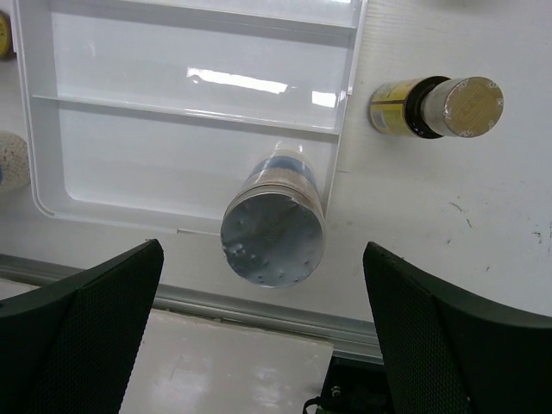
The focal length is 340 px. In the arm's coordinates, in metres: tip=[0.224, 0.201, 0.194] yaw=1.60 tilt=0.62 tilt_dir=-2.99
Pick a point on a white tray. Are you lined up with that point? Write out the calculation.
White tray: at (156, 99)
Spot straight below the gripper: (269, 228)
Offset right in the picture ≈ -0.120 m
Offset up in the picture ≈ 0.073 m
Picture right, in the arm's axes = (cos(yaw), sin(yaw)) = (cos(1.60), sin(1.60)) = (-0.029, 1.000)
Picture up, in the arm's axes = (-sin(yaw), cos(yaw)) = (-1.000, -0.029)
Move = offset right × picture right + offset up × picture up = -0.120 × (-0.029, 1.000) + 0.073 × (-1.000, -0.029) = (-0.070, -0.122) m
Target = tip + move = (0.224, 0.201) + (-0.070, -0.122) = (0.154, 0.079) m
Distance to move = √((-0.070)² + (-0.122)²) = 0.141 m
Lined up (within 0.02 m)? 0.141 ≥ 0.02, so no
